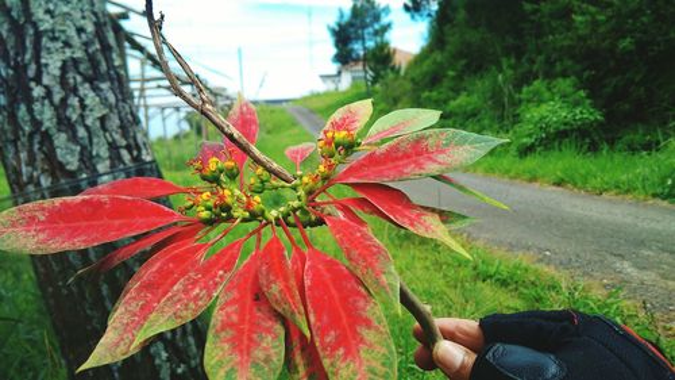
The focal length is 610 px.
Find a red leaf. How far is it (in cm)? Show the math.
Pixel: (417, 156)
Endpoints: (332, 180), (502, 139)
Apparent span = √((502 − 332)² + (180 − 139)²) = 175 px
True span ≈ 10.4 cm
Depth = focal length × true span / apparent span = 610 × 10.4 / 175 = 36.3 cm
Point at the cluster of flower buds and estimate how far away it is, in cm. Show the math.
Pixel: (261, 181)
Endpoints: (181, 207), (359, 144)
Apparent span = √((359 − 181)² + (207 − 144)²) = 189 px
True span ≈ 12.3 cm
Depth = focal length × true span / apparent span = 610 × 12.3 / 189 = 39.7 cm
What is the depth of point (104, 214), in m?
0.359
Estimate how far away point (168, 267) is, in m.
0.347
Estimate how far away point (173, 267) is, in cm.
34.8
